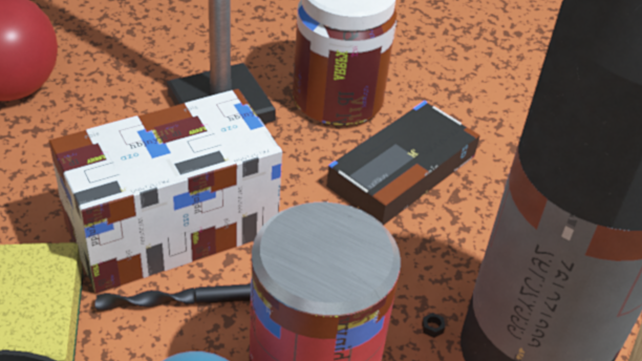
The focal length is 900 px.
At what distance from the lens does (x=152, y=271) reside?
0.562m

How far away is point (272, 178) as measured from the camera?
559 mm

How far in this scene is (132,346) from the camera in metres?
0.526

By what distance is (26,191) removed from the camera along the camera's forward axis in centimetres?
61.0

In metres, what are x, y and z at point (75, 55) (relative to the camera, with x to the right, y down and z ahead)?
(-0.197, -0.100, 0.721)

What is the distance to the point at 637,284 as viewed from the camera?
438mm

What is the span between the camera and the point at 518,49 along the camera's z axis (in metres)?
0.767

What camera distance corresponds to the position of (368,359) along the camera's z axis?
1.523 ft

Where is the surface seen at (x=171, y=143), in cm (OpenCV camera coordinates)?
(-9.0, -2.2, 54.4)

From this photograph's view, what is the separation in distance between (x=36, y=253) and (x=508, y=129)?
0.359 metres

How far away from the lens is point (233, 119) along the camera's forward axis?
0.563 metres

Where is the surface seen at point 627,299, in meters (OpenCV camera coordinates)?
(0.151, 0.059, 0.445)

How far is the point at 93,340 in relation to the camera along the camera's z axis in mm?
527
